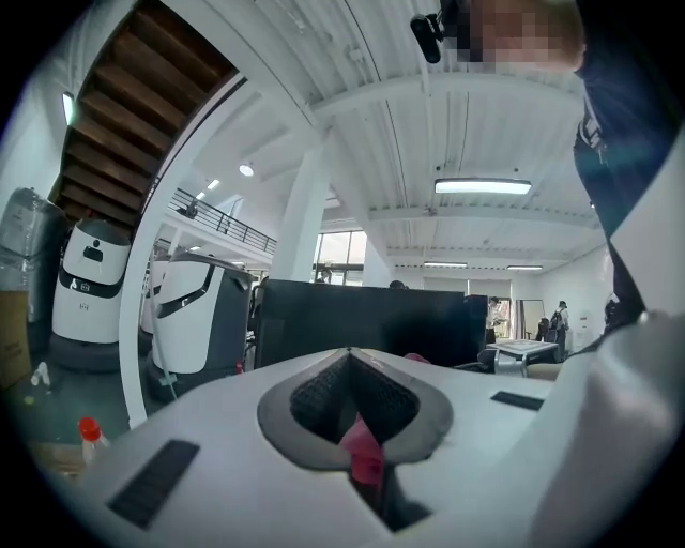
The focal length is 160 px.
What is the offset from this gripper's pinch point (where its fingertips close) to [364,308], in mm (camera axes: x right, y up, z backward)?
(19, -4, -124)

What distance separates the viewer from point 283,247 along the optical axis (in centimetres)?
119.2

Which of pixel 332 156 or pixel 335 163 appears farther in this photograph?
pixel 335 163

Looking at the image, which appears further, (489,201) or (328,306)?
(489,201)

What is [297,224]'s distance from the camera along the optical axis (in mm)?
1193

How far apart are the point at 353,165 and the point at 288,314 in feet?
7.186

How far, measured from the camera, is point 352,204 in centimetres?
236.5

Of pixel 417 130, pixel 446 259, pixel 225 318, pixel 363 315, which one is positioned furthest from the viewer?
pixel 446 259

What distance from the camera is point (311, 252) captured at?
1284mm

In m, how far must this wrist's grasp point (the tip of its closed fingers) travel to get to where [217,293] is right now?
1.291

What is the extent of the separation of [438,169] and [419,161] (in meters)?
0.285

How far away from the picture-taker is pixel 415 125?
1.227 m

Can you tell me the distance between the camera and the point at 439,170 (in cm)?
169.9

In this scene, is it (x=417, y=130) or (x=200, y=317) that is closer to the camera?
(x=200, y=317)

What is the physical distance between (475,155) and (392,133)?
3.312 ft

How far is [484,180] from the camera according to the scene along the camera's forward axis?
1302 mm

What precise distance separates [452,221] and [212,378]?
3.914m

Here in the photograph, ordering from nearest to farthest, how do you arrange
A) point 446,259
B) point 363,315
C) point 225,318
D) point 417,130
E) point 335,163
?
point 363,315 → point 225,318 → point 417,130 → point 335,163 → point 446,259

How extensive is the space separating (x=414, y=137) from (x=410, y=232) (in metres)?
2.261

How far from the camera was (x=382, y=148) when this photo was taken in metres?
1.586

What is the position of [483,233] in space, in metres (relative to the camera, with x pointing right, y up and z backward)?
(2.968, 0.783, -2.843)

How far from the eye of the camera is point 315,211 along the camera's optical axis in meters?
1.293

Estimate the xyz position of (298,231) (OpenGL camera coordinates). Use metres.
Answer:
(-0.356, 0.287, -1.165)

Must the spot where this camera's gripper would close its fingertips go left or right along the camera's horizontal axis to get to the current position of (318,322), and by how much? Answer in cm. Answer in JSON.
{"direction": "left", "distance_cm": 5.0}

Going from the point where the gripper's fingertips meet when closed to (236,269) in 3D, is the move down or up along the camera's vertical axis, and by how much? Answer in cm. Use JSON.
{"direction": "up", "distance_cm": 6.0}

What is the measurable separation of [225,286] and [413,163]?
2348mm

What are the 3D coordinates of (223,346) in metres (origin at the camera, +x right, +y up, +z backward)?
(-0.923, -0.575, -0.982)
